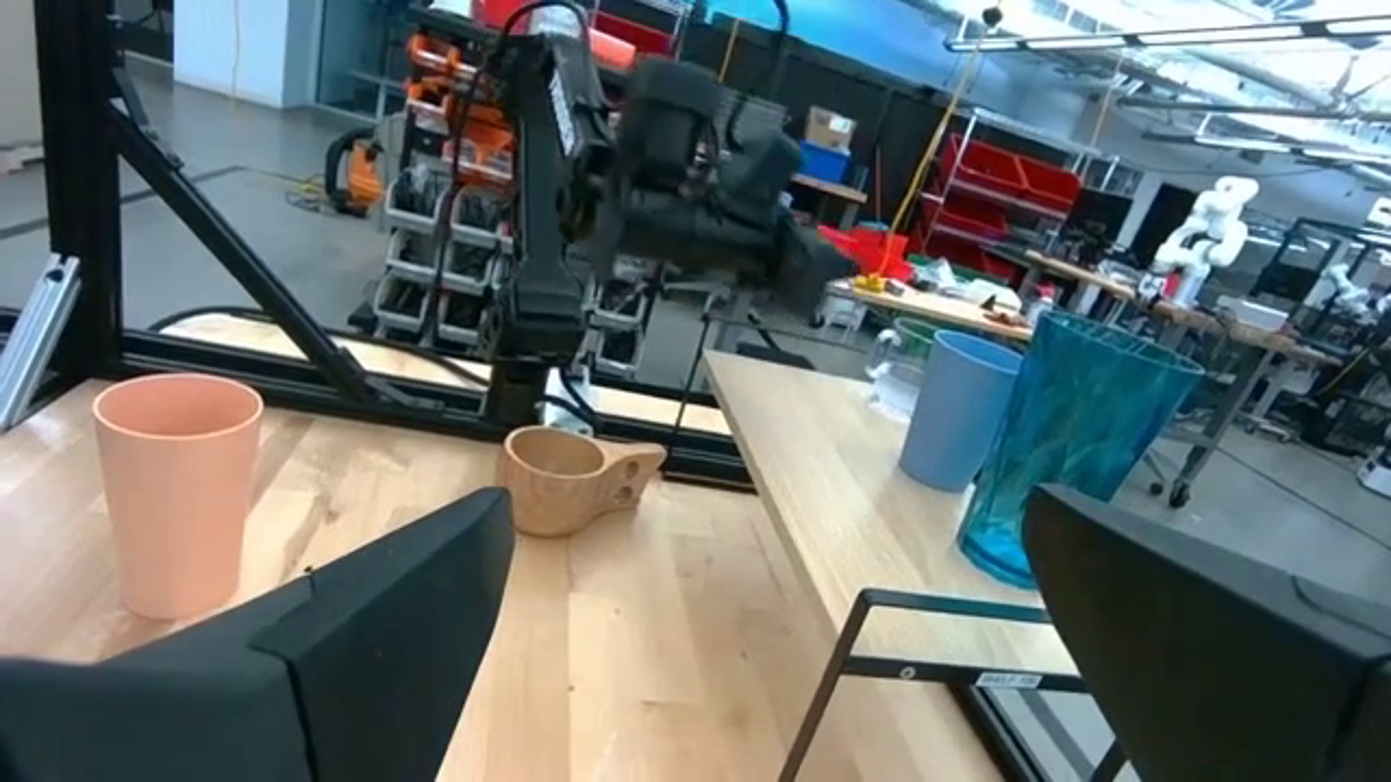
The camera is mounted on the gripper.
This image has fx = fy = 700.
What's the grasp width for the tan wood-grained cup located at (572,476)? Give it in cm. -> It measures about 8.3 cm.
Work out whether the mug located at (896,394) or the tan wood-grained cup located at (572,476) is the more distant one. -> It's the mug.
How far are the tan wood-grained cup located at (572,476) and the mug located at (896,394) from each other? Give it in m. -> ~0.309 m
